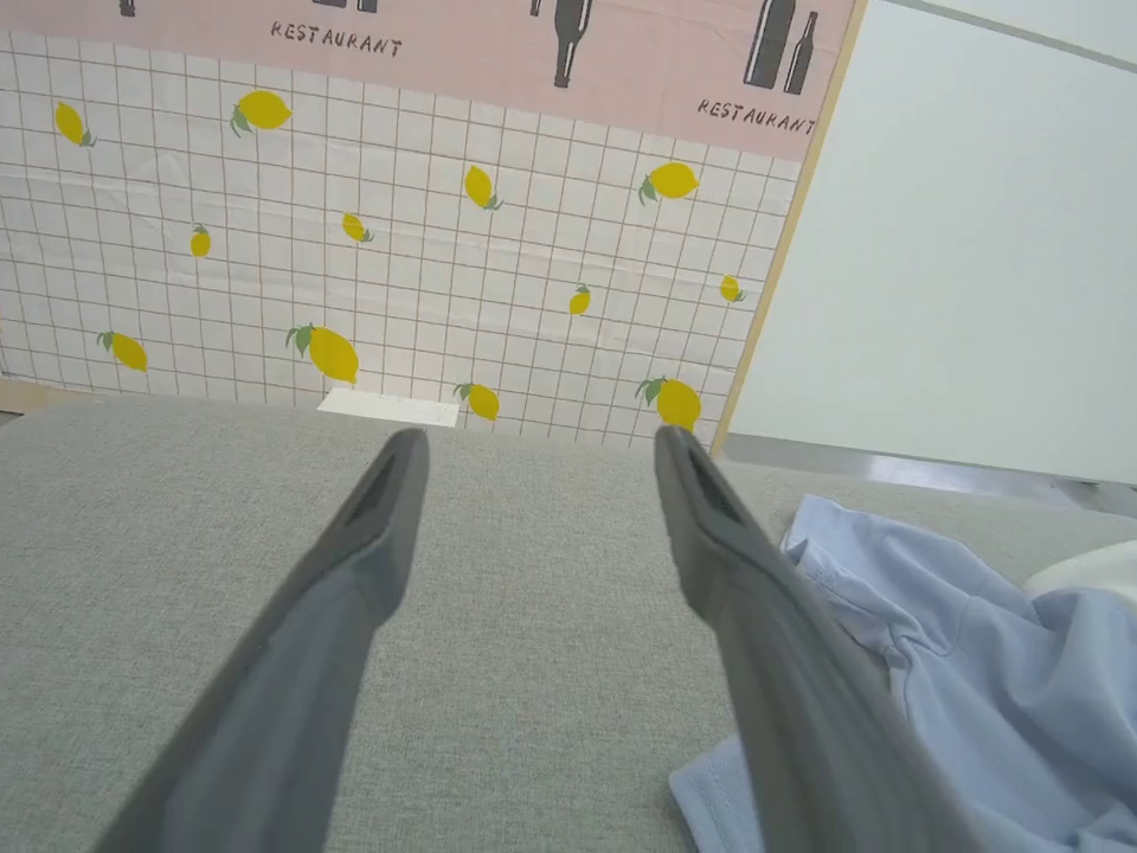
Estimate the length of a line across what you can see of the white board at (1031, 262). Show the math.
Real size ≈ 79.7 cm
Edges: (969, 462), (1095, 63)
Size in pixels = √((1095 − 969)² + (462 − 63)²) = 418 px
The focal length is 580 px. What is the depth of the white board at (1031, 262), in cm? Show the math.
Distance from the camera = focal length × real size ÷ size in pixels = 580 × 79.7 ÷ 418 = 110.6 cm
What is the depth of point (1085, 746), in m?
0.23
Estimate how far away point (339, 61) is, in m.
0.79
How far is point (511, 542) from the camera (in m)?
0.34
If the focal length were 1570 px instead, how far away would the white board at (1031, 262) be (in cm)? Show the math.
Distance from the camera = focal length × real size ÷ size in pixels = 1570 × 79.7 ÷ 418 = 299.4 cm
